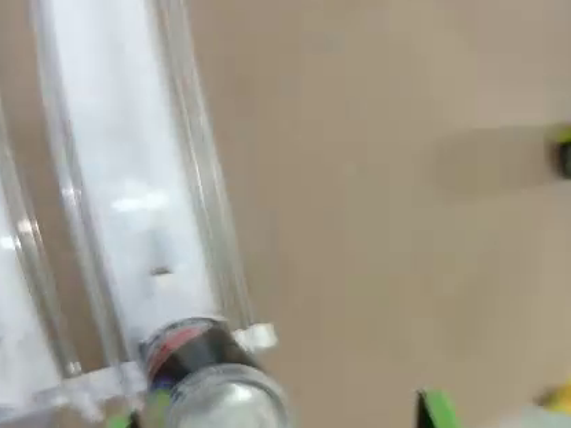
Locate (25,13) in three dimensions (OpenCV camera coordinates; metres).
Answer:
(-0.162, -0.131, 0.271)

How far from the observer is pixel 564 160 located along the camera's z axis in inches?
17.39

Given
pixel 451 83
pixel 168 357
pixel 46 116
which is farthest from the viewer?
pixel 451 83

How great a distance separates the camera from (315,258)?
1.175ft

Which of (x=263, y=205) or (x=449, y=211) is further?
(x=449, y=211)

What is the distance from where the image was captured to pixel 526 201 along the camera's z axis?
435 millimetres

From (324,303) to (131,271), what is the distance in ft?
0.466

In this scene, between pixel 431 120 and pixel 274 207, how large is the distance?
0.494 feet

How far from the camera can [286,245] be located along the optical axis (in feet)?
1.146

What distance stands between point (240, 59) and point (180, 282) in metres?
0.154

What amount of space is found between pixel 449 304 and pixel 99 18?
34.7 cm

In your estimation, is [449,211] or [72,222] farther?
[449,211]

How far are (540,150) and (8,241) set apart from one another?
1.486 ft

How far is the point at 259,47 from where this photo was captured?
1.091 feet

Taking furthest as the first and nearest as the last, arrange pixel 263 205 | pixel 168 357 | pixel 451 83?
pixel 451 83 → pixel 263 205 → pixel 168 357

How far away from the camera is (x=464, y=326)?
416 millimetres

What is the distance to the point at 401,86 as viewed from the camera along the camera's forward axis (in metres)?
0.377

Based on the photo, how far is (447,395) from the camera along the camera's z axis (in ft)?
1.365

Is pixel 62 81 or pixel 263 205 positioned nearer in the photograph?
pixel 62 81

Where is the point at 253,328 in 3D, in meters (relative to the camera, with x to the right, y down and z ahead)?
(-0.022, 0.079, 0.342)

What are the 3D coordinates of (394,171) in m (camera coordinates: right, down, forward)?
(0.083, -0.033, 0.378)

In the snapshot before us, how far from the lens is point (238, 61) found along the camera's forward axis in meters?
0.328

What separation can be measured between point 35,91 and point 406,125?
26.8 cm
